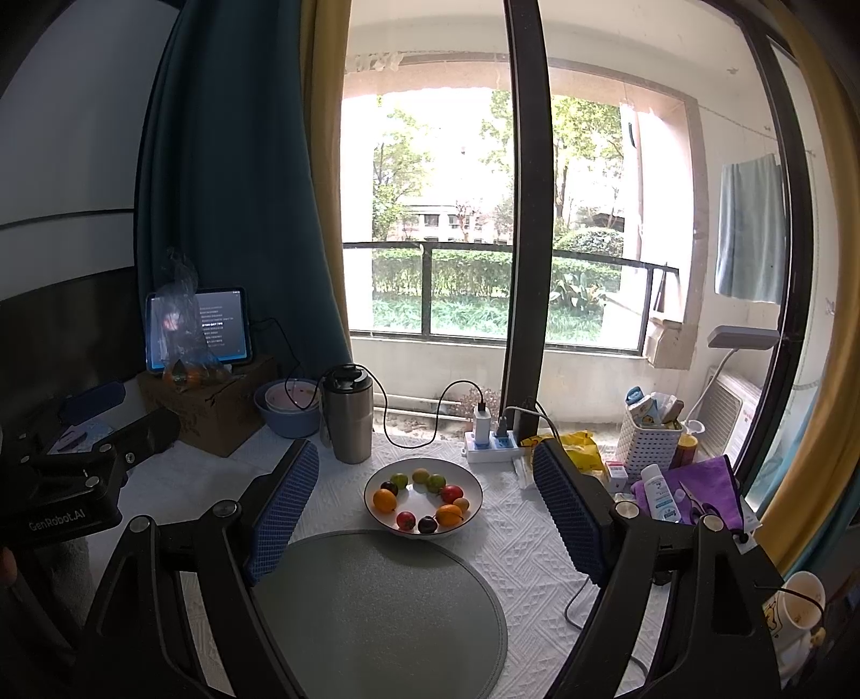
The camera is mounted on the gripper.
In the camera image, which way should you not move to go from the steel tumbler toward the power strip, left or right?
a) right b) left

b

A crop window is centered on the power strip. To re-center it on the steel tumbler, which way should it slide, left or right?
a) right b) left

b

